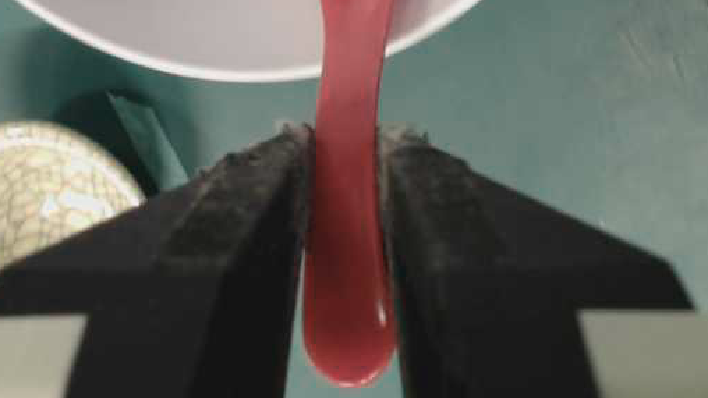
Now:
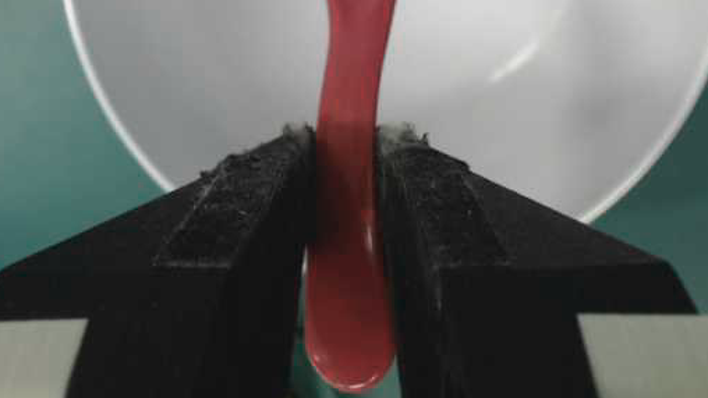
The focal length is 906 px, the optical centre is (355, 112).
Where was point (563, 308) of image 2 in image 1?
on the gripper
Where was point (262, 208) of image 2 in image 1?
on the gripper
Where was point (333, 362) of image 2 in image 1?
moved
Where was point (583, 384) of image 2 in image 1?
on the gripper
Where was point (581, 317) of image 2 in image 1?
on the gripper
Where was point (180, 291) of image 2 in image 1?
on the gripper
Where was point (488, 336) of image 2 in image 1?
on the gripper
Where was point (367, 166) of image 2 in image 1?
moved
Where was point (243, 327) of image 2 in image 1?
on the gripper
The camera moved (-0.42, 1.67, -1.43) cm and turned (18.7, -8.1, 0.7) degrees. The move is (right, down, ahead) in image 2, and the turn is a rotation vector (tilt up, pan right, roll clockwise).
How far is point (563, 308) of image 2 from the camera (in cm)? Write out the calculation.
In image 1: it moves with the camera, so can't triangulate
Estimated depth ≈ 7.8 cm
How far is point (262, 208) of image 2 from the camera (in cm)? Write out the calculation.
In image 1: it moves with the camera, so can't triangulate
Estimated depth ≈ 10.8 cm
